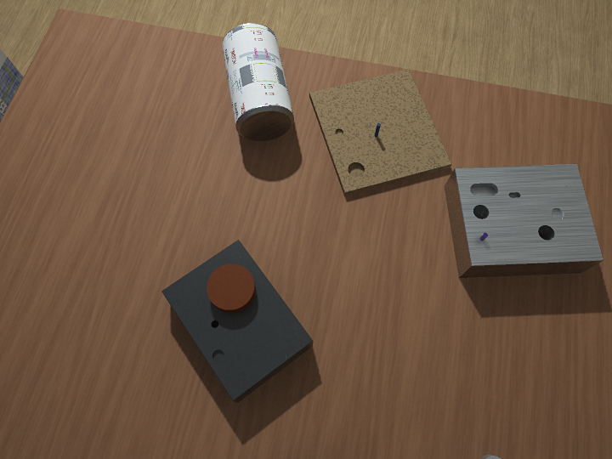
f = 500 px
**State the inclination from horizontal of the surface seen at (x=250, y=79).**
14 degrees

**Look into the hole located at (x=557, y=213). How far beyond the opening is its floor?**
0.3 centimeters

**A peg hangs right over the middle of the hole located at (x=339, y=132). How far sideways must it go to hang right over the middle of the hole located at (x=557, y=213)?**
24.7 centimeters

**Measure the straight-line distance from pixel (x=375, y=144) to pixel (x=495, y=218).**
15.9 centimeters

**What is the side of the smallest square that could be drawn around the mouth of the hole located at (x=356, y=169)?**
1.9 centimeters

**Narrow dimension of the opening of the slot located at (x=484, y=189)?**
1.5 centimeters

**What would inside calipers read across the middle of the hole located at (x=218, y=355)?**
1.1 centimeters

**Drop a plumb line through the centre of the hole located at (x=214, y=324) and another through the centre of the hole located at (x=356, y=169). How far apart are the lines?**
23.0 centimeters

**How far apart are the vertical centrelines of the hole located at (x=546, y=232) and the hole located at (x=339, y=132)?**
24.5 centimeters

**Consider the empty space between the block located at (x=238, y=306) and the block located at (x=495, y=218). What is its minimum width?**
17.0 centimeters

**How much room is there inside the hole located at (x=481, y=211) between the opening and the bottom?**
1.9 centimeters

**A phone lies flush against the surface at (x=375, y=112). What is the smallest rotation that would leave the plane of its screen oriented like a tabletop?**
0 degrees

